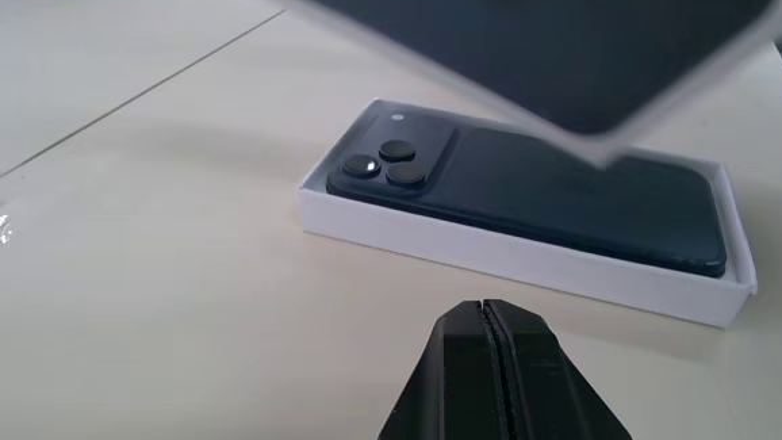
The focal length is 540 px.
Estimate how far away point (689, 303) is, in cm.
17.9
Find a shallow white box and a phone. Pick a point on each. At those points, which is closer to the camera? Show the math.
Shallow white box: pixel (701, 299), depth ≈ 17.6 cm
Phone: pixel (425, 161), depth ≈ 20.7 cm
Depths: 17.6 < 20.7
Closer: shallow white box
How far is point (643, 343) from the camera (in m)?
0.179
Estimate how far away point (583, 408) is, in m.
0.067
